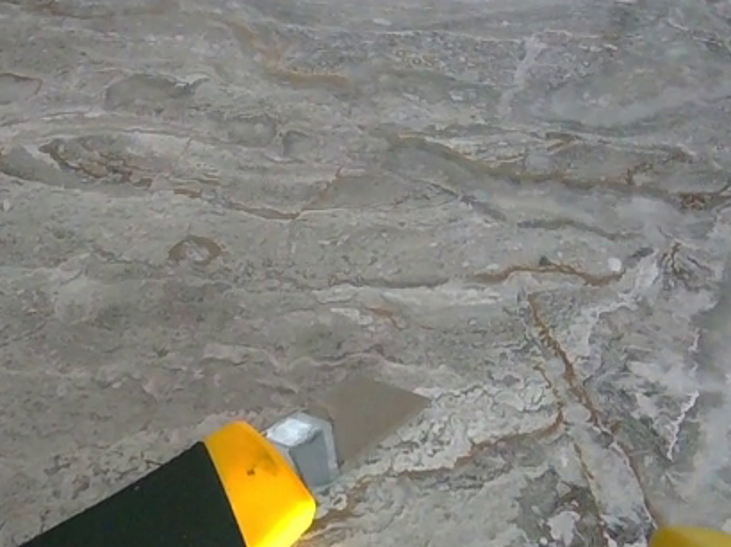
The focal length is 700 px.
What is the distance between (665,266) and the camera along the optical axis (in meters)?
0.22

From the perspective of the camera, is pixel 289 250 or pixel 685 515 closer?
pixel 685 515

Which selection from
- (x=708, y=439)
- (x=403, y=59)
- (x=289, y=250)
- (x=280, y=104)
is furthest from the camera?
(x=403, y=59)

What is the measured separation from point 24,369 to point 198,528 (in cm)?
6.8

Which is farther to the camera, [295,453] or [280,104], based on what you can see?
[280,104]

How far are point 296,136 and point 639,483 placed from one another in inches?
5.79

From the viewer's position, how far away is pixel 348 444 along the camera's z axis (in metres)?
0.17

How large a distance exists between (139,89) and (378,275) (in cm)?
11.5

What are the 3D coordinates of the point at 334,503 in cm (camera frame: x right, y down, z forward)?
(-0.7, 5.3, 15.7)

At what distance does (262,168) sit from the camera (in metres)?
0.23

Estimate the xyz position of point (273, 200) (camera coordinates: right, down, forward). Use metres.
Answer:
(-0.029, -0.023, 0.216)

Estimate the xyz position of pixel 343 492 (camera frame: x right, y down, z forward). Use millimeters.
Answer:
(-5, 51, 159)

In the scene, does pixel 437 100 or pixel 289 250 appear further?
pixel 437 100

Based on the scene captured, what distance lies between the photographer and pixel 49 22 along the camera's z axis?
26.6 centimetres

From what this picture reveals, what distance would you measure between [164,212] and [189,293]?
0.03m

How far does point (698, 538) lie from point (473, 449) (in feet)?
0.28

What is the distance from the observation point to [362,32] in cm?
28.1

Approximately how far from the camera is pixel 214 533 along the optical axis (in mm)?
135

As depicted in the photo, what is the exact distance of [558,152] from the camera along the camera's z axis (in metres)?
0.25

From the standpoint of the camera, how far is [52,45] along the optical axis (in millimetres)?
256

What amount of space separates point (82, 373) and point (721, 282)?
0.18m

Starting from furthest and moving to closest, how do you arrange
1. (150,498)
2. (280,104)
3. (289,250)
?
(280,104)
(289,250)
(150,498)

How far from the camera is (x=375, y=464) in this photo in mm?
165
